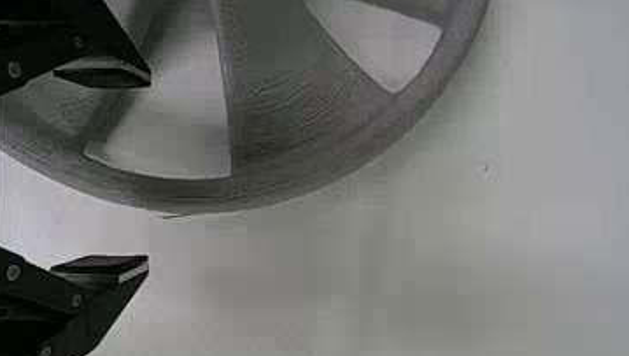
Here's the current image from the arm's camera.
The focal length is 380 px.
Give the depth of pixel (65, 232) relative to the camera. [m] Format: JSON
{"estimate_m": 0.207}

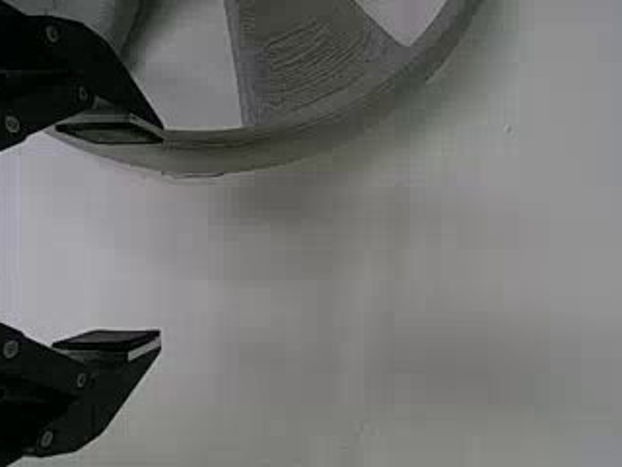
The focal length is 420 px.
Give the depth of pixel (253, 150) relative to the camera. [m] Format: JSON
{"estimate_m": 0.181}

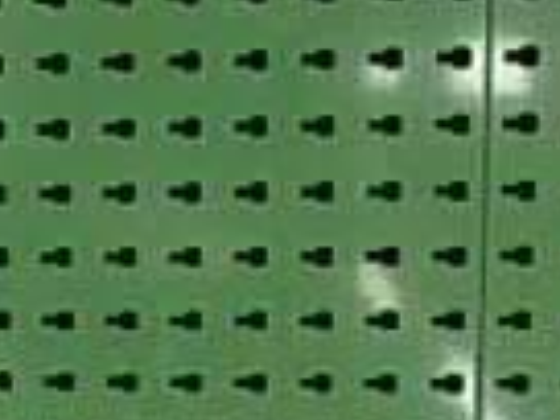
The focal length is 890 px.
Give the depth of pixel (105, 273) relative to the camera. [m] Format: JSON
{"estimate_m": 0.676}

